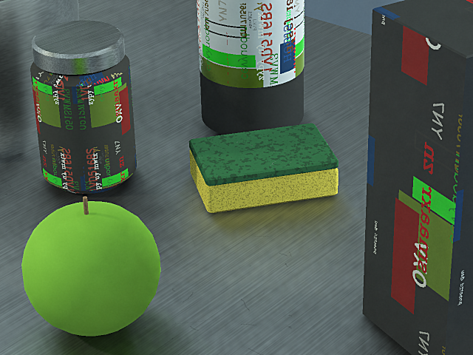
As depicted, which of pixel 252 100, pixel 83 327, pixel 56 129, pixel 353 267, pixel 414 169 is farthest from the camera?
pixel 252 100

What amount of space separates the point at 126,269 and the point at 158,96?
1.051 ft

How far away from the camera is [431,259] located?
64.2 cm

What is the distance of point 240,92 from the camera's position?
2.926ft

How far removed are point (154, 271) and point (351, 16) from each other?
0.646 meters

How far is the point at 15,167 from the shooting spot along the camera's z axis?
0.879m

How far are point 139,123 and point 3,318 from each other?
0.250 metres

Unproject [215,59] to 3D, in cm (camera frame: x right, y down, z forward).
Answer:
(-1.5, -8.3, 88.9)

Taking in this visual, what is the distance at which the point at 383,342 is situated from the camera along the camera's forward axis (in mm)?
695

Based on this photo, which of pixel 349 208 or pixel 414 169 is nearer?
pixel 414 169

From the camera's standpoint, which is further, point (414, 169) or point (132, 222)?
point (132, 222)

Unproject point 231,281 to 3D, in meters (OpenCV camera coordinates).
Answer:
(-0.003, 0.062, 0.751)

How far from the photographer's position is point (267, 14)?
864mm

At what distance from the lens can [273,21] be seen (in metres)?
0.868

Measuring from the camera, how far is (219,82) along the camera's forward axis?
895 mm

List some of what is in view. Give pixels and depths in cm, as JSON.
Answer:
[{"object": "jar", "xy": [83, 106], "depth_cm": 80.7}]

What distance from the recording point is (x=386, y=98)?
2.092ft

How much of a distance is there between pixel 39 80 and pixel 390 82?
27.0 cm
